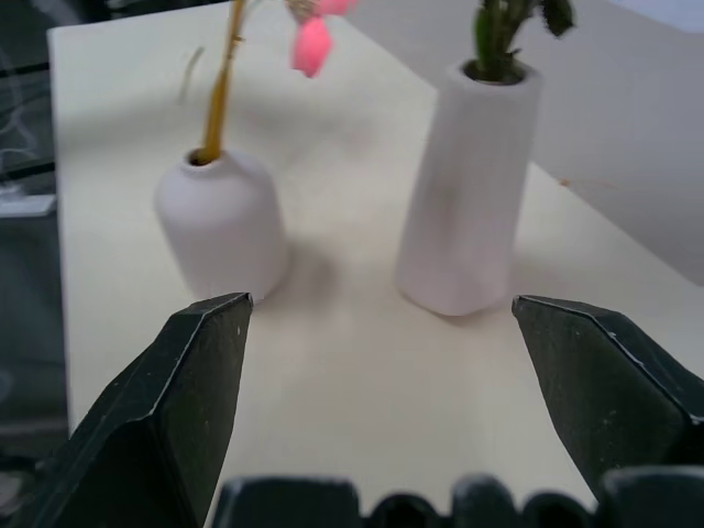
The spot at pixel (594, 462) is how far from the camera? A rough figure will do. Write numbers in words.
Seven centimetres.
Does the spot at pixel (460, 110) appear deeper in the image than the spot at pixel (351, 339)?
Nope.
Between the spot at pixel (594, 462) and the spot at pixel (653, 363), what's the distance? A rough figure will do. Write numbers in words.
Two centimetres.
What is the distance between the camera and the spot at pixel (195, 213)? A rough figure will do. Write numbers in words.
Twenty-three centimetres.
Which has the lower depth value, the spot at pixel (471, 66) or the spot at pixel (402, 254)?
The spot at pixel (471, 66).
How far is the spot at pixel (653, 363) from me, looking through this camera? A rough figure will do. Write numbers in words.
Six centimetres.
